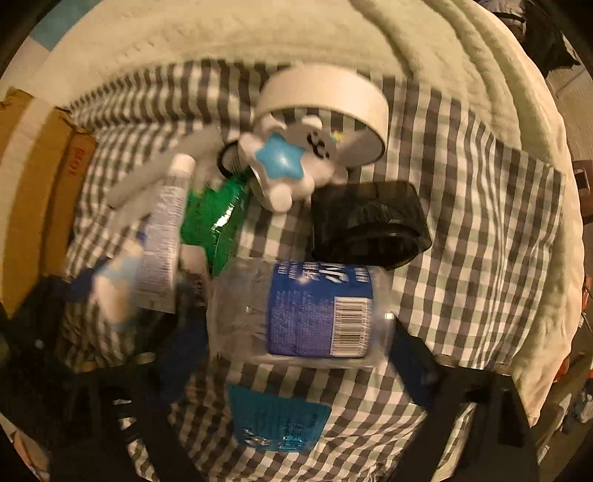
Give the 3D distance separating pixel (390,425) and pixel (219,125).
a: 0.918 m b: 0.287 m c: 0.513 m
b
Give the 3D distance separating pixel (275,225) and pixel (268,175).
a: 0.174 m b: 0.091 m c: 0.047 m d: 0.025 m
c
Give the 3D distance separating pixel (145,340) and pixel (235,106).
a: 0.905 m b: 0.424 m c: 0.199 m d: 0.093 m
c
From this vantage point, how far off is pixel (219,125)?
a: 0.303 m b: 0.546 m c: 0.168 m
c
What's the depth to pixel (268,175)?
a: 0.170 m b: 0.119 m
b
